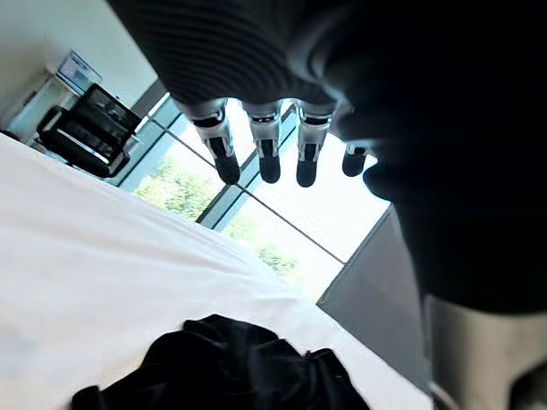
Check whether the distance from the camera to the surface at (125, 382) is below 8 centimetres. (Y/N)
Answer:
N.
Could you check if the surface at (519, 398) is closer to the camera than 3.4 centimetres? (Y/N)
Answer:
N.
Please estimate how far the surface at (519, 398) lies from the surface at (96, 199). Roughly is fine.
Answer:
55 centimetres.
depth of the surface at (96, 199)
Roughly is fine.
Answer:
47 centimetres.
